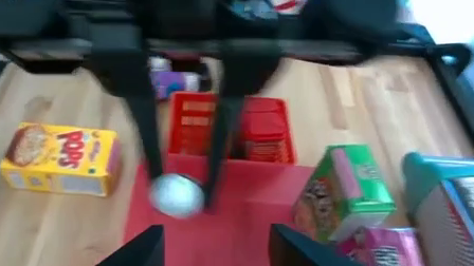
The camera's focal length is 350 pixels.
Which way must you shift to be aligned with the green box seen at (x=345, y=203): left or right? right
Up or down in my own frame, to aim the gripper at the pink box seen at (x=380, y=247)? down
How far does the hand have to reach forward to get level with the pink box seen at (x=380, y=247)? 13.3 cm
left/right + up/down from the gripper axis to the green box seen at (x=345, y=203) right: 12.3 cm, then down: 6.6 cm
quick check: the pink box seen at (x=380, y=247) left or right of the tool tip right
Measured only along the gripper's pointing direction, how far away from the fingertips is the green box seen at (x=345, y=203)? 17.9 cm
